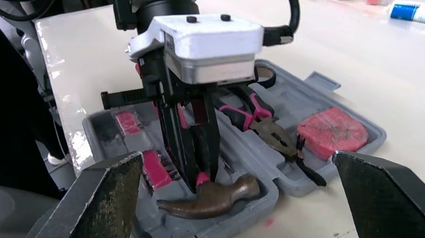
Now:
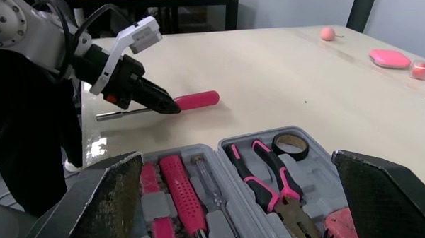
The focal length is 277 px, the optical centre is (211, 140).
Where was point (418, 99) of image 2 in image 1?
[374, 22]
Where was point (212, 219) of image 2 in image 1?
hidden
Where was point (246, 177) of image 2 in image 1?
[221, 107]
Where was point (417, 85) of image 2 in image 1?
[372, 10]
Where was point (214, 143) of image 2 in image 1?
hidden
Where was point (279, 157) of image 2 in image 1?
[249, 86]
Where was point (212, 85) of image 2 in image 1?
hidden
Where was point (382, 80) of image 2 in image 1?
[340, 10]
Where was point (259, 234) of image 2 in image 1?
[238, 147]
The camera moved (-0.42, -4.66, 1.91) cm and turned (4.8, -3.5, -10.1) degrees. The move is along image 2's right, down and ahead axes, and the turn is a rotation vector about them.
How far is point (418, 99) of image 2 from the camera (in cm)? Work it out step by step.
Match in image 1: (374, 22)
Lens distortion: too large to triangulate
Depth by eye ≈ 48.4 cm
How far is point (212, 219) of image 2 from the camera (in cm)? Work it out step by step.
Match in image 1: hidden, so can't triangulate
Depth by eye ≈ 24.7 cm
